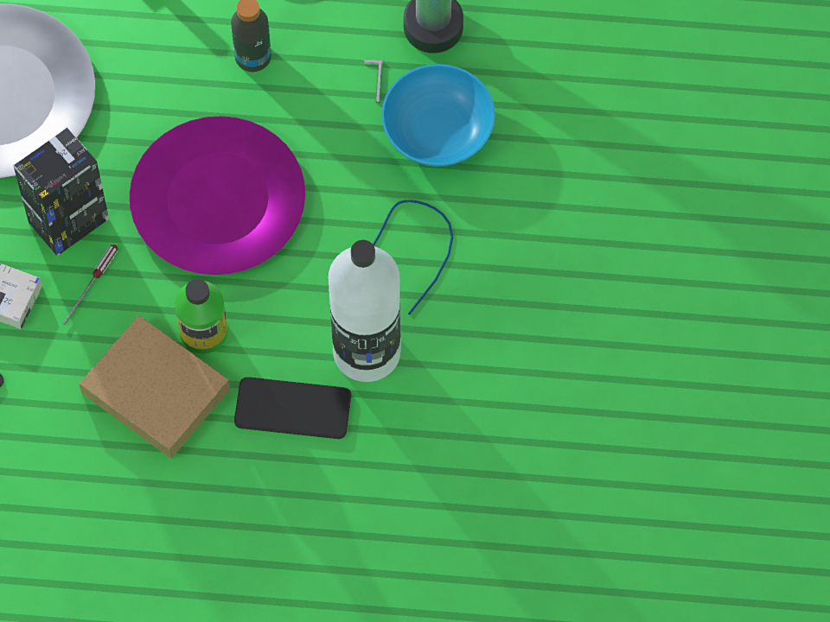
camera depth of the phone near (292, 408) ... 406 cm
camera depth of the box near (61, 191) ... 401 cm
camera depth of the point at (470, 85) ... 422 cm
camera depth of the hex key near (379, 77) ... 425 cm
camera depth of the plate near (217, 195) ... 418 cm
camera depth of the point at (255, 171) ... 420 cm
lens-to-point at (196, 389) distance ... 404 cm
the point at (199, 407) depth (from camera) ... 403 cm
